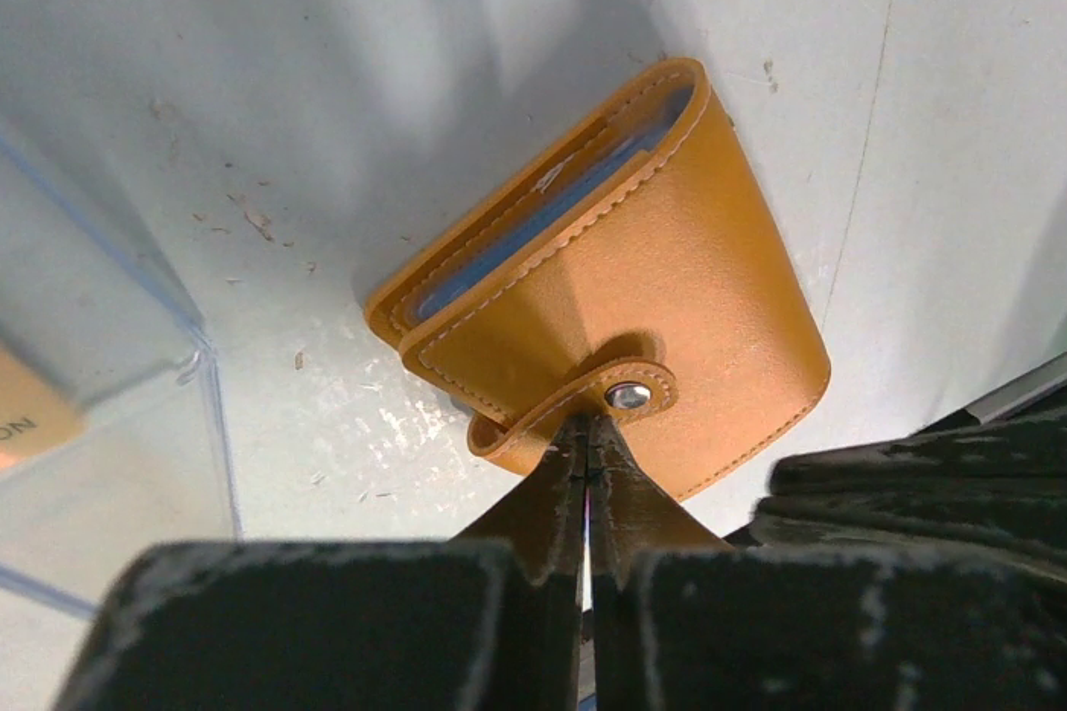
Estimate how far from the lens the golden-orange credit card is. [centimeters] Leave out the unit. 10.1
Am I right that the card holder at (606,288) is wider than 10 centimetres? no
